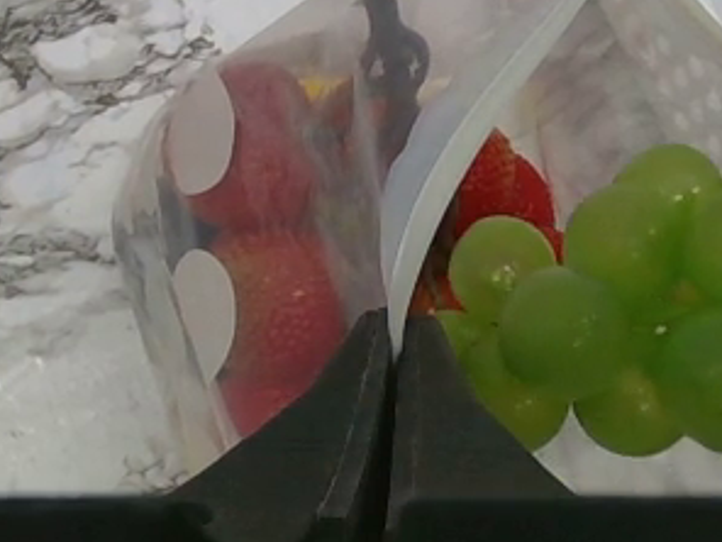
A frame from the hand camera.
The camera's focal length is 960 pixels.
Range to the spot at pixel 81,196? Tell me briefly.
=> Roughly 37.0 cm.
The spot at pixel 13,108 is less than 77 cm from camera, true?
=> Yep.
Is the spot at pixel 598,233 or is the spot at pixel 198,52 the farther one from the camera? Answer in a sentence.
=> The farther one is the spot at pixel 198,52.
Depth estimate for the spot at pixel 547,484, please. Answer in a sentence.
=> The depth is 7.9 cm.
